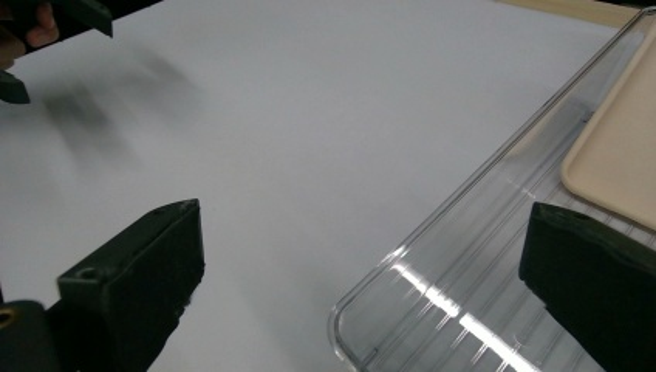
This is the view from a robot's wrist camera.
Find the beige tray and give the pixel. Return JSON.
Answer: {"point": [619, 146]}
